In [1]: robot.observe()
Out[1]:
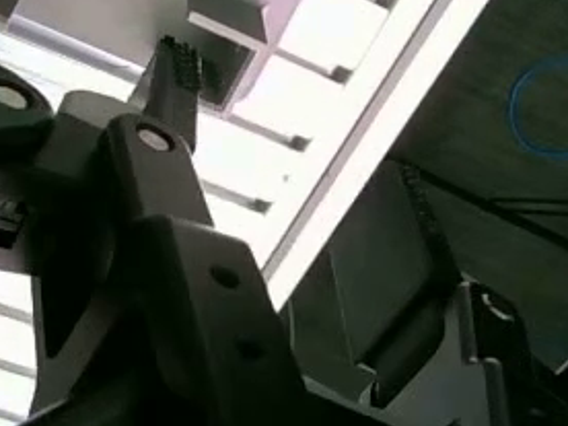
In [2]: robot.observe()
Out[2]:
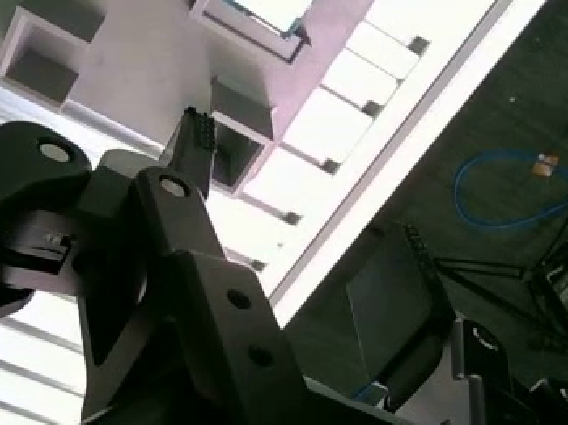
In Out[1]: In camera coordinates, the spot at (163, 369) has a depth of 8.2 cm.
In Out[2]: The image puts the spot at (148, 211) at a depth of 10.6 cm.
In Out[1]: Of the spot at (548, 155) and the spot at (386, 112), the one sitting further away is the spot at (548, 155).
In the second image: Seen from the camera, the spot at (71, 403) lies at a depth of 45.5 cm.
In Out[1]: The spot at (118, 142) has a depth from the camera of 11.1 cm.
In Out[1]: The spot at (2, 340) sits 45.3 cm from the camera.
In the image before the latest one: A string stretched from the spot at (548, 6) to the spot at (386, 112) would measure 102.0 cm.
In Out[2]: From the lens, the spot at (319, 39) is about 32.2 cm away.
